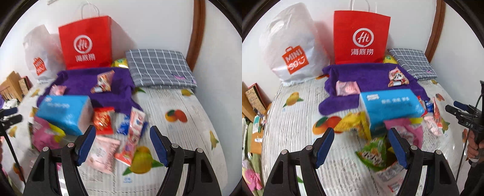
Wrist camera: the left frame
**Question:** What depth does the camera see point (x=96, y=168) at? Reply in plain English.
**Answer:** I'd say 5.8 inches.

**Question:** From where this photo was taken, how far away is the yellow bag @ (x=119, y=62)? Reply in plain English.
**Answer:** I'd estimate 15.9 inches.

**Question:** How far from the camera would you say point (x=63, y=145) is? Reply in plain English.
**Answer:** Around 7.0 inches.

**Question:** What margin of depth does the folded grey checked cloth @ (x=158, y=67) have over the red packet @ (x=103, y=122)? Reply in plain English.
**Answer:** 6.9 inches behind.

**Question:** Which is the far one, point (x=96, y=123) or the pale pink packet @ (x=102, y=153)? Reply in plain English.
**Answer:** Point (x=96, y=123) sits farther back.

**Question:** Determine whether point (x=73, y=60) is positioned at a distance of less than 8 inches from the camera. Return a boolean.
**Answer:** False

